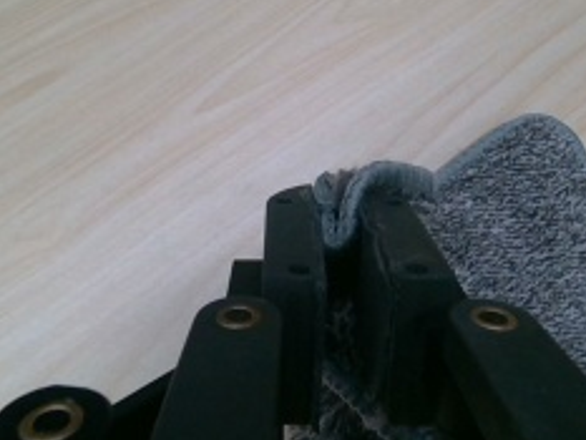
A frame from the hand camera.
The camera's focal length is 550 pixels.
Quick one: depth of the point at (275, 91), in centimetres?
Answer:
Approximately 22.2 centimetres.
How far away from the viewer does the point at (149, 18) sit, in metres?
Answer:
Approximately 0.240 metres.
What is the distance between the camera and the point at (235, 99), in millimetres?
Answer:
Close to 222 millimetres.
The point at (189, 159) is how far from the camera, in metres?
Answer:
Looks like 0.212 metres.
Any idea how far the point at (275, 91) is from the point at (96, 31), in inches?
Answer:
Roughly 3.5 inches.
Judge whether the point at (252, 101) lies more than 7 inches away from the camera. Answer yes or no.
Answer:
Yes.
